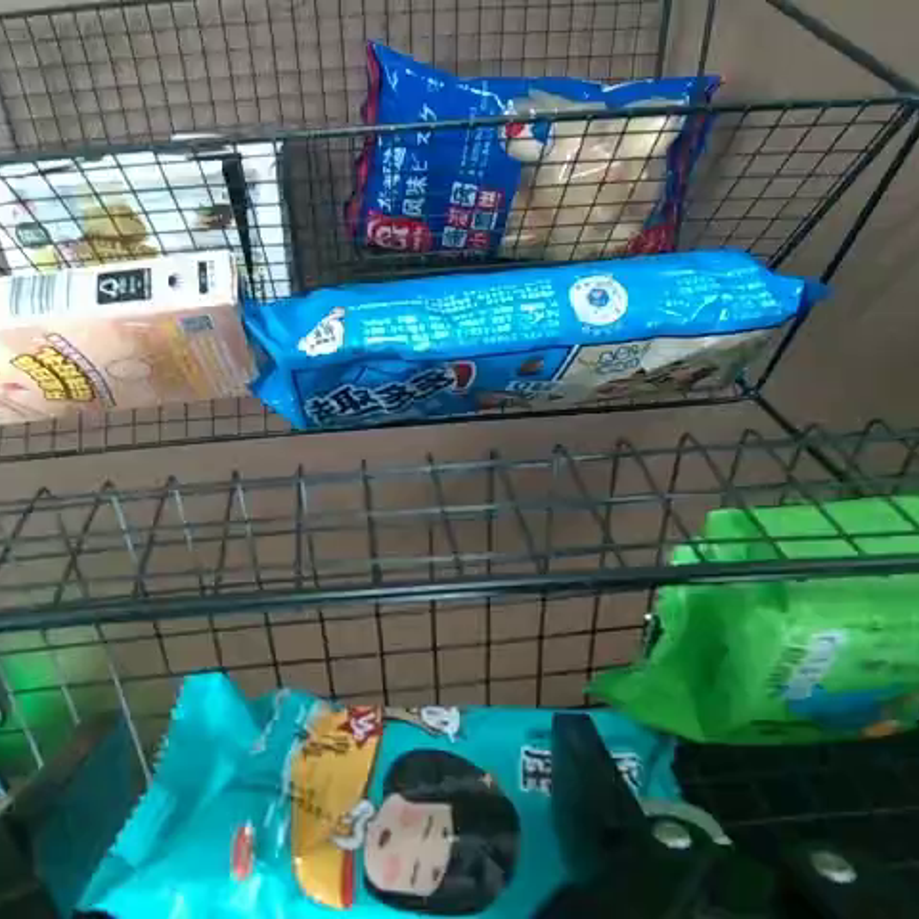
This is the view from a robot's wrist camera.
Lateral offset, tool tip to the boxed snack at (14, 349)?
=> 13.7 cm left.
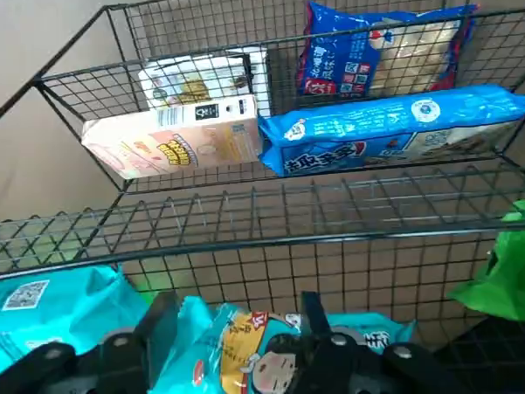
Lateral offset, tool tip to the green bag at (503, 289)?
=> 10.9 cm right.
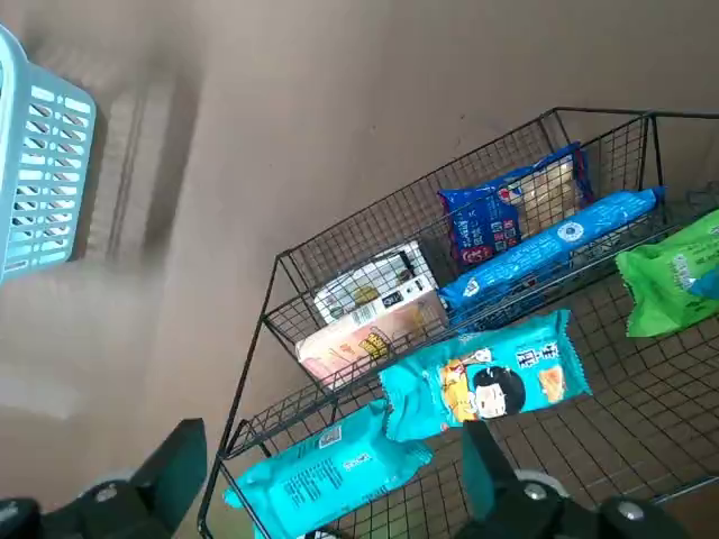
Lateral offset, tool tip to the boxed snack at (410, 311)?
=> 5.7 cm right.
